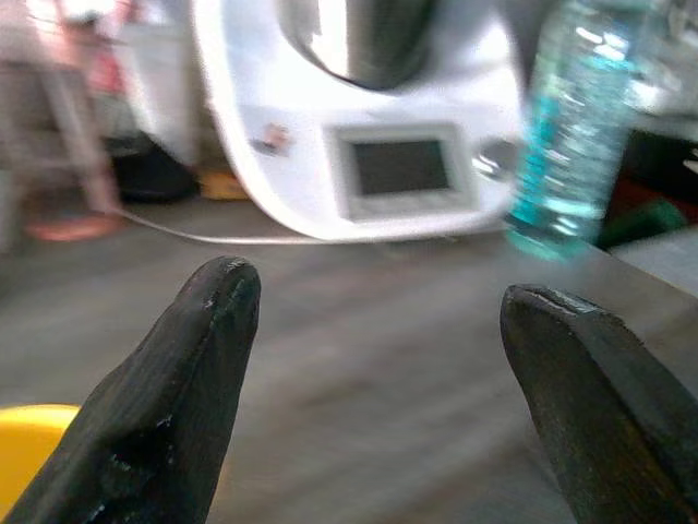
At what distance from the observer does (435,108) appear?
16.02 inches

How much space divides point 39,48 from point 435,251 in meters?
0.354

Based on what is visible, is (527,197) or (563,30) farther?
(527,197)

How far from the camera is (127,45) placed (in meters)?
0.433

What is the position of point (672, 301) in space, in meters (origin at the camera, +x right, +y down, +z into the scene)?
(0.246, 0.032, 0.334)

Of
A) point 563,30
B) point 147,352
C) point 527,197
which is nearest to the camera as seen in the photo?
point 147,352

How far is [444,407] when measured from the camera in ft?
0.773

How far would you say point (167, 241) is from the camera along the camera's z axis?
1.276 ft

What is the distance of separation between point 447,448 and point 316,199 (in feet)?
0.711

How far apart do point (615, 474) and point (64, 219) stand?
448mm

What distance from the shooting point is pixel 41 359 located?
26.0cm

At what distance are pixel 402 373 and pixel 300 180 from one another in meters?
0.181

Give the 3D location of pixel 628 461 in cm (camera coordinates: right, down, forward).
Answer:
(3.9, 2.8, 6.0)

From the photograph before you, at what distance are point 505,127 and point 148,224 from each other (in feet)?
1.143

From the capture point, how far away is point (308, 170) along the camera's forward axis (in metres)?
0.363

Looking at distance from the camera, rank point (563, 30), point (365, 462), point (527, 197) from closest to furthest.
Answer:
point (365, 462), point (563, 30), point (527, 197)

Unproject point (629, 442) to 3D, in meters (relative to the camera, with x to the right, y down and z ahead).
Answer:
(0.039, 0.025, 0.060)

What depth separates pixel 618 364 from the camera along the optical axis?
0.218 feet

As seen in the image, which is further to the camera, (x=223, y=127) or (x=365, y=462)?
(x=223, y=127)

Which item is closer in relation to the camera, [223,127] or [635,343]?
[635,343]

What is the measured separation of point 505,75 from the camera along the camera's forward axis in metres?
0.434

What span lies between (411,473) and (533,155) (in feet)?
0.873

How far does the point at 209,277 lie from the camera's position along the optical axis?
85mm
